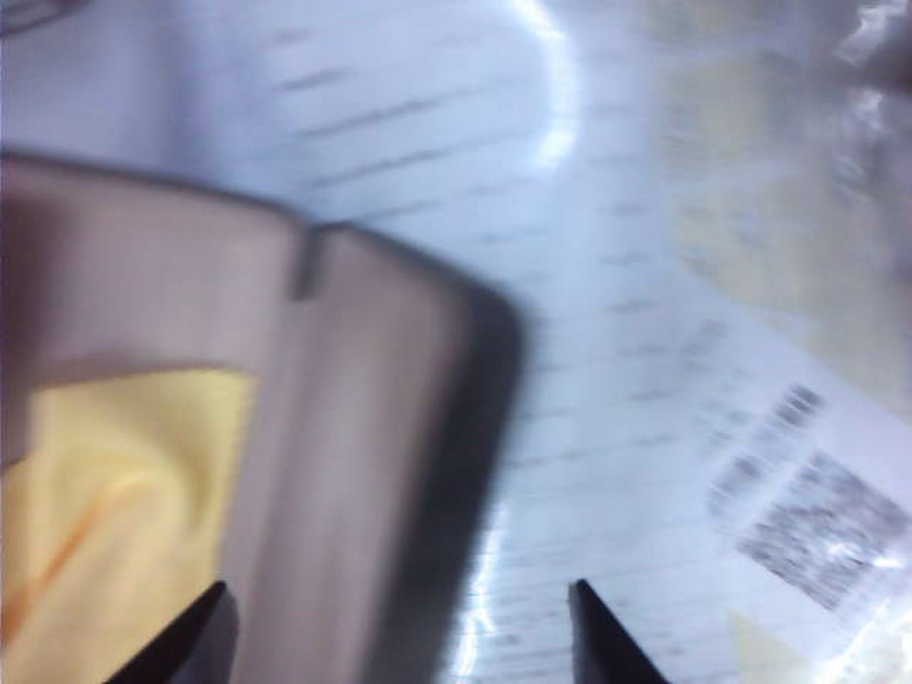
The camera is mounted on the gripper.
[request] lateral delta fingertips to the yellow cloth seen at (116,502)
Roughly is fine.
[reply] Just about 76 mm left.
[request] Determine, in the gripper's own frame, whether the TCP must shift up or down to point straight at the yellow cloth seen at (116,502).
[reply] The gripper should go down.
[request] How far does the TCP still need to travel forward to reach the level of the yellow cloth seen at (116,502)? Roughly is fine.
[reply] Something like 49 mm.
